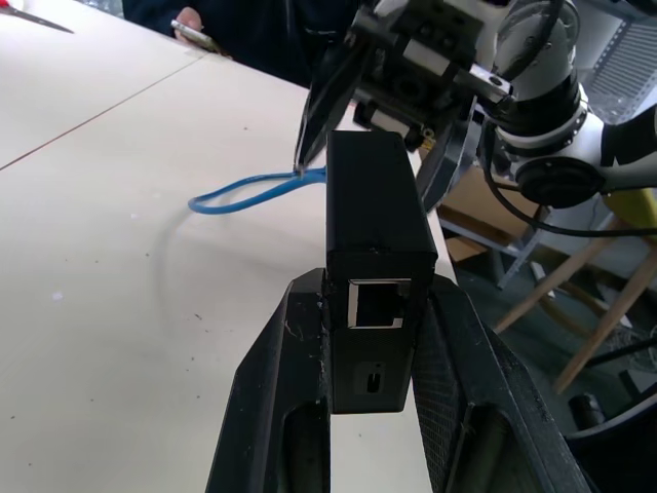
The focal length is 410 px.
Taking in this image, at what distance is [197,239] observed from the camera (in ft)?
0.977

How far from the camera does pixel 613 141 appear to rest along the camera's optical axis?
0.987ft

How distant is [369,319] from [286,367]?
25 mm

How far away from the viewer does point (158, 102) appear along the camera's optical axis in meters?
0.457

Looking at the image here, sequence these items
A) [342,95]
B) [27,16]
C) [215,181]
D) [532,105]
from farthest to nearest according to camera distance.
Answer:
[27,16], [215,181], [532,105], [342,95]

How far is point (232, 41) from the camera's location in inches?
33.18

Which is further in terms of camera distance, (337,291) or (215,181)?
(215,181)

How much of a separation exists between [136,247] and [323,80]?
0.174 metres

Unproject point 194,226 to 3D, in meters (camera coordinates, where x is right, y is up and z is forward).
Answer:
(-0.103, 0.016, 0.309)

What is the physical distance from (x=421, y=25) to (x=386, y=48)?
1.8 centimetres

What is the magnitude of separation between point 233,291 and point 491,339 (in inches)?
8.68

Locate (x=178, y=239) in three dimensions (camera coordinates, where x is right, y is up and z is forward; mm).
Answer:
(-109, 6, 291)

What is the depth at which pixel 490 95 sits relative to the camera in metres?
0.188

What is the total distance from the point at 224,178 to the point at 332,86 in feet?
0.727

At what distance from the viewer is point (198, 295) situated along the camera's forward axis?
258 mm

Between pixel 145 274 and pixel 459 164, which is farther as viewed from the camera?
pixel 145 274

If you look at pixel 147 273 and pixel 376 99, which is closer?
pixel 376 99

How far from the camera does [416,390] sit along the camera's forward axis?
8.5 cm

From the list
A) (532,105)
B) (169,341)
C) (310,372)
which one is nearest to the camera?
(310,372)

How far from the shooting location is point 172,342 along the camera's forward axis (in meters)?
0.224

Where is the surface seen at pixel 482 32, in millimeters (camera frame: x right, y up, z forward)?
(70, 98, 182)

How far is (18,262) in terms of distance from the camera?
22.8 centimetres
